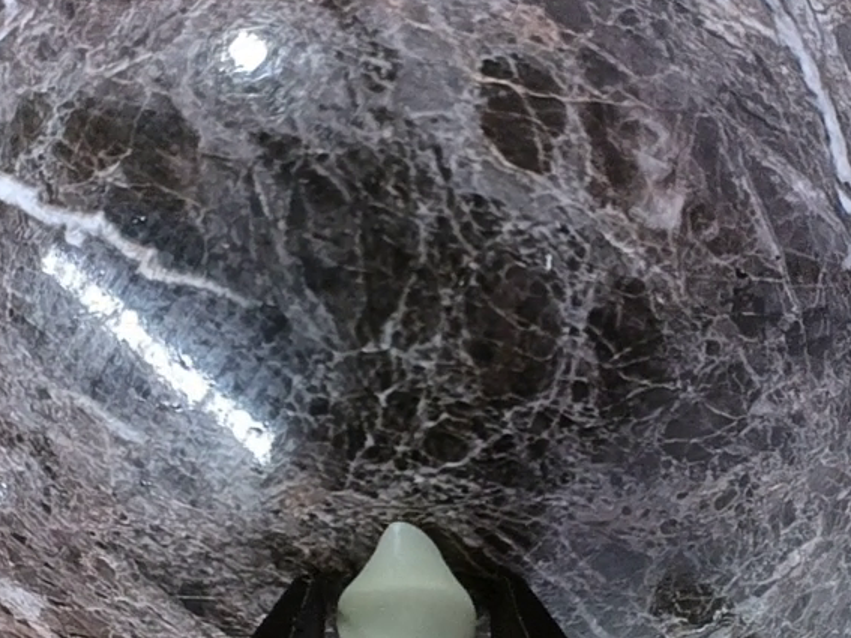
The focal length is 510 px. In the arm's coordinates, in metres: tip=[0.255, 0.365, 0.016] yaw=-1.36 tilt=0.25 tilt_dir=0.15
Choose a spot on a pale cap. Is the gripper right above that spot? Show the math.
Pale cap: pixel (404, 631)
Where the gripper would land: (409, 599)
Error right in the picture ≈ -0.001 m
Error up in the picture ≈ 0.003 m
Picture right, in the arm's axes = (cos(yaw), sin(yaw)) = (cos(-1.36), sin(-1.36)) = (0.209, -0.978)
Picture up, in the arm's axes = (-sin(yaw), cos(yaw)) = (0.978, 0.209)
Move = error right × picture right + error up × picture up = -0.001 × (0.209, -0.978) + 0.003 × (0.978, 0.209) = (0.003, 0.002) m
Target = tip + move = (0.255, 0.365) + (0.003, 0.002) = (0.258, 0.367) m
Length of the move = √(0.003² + 0.002²) = 0.004 m
Lined up (within 0.02 m)? 0.004 < 0.02, so yes
